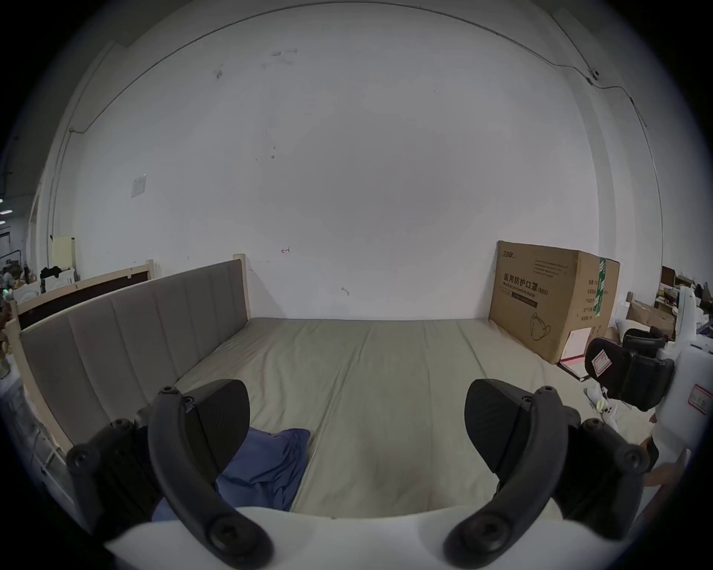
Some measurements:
Say the depth of the point at (371, 406).
Approx. 525 millimeters
does the point at (449, 197) exceed 500 millimeters in distance from the camera
Yep
Please give distance of the point at (490, 248) from the point at (357, 308).
Approx. 873 millimeters
Estimate the distance from the camera to the point at (318, 319).
Approx. 1155 millimeters
